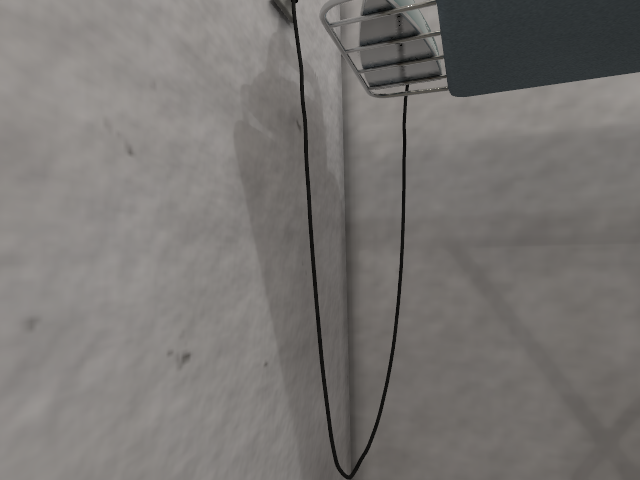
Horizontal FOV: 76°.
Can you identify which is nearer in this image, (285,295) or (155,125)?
(155,125)

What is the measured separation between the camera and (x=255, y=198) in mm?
538

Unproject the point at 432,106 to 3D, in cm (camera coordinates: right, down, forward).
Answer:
(23.6, -28.0, 86.7)

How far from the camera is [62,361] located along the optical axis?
0.911 feet

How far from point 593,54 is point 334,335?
618 millimetres

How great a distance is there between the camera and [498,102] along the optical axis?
823mm

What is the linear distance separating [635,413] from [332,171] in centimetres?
70.6

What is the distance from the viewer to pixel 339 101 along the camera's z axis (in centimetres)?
91.5

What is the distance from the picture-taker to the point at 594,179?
763 millimetres

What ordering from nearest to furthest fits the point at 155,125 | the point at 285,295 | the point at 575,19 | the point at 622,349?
the point at 155,125 → the point at 575,19 → the point at 285,295 → the point at 622,349

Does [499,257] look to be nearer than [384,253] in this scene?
Yes

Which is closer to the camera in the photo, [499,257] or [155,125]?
[155,125]

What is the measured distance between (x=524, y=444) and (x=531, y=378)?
0.416 feet

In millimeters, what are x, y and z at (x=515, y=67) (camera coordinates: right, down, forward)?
(281, -248, 594)

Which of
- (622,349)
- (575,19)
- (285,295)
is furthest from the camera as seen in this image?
(622,349)

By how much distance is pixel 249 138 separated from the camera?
528mm

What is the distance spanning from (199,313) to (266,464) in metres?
0.26

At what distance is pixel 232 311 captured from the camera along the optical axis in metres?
0.48

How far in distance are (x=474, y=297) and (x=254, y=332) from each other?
49.6cm

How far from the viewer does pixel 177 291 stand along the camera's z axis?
389 millimetres

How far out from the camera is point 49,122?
275mm

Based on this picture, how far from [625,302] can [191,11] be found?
82.6 centimetres

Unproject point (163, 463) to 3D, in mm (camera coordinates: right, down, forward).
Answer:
(-138, 197, 364)
